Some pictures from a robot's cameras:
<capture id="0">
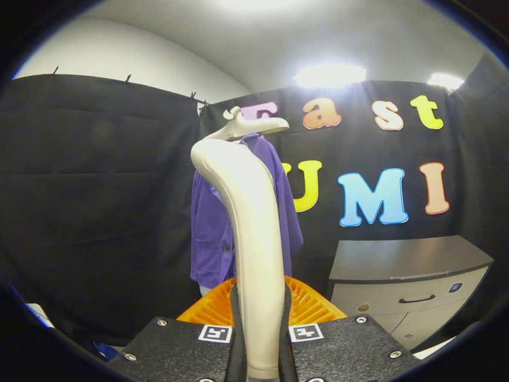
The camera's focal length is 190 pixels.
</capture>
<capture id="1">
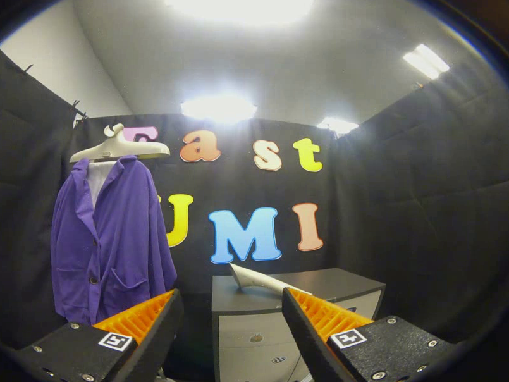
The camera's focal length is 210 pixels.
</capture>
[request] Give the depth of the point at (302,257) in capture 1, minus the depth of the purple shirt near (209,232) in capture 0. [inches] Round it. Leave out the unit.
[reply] 16
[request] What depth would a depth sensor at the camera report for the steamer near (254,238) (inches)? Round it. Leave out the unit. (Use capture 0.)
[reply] 4
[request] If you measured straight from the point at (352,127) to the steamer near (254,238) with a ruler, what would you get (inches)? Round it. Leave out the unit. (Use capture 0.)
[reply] 42
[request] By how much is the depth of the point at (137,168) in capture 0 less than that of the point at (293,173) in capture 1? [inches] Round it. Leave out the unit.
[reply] 10
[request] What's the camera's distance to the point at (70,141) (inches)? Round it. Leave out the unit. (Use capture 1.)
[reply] 35
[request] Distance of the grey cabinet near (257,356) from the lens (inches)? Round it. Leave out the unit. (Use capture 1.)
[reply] 15
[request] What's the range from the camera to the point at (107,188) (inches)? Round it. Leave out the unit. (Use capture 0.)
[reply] 31
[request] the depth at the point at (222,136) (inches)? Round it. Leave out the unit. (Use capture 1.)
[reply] 47
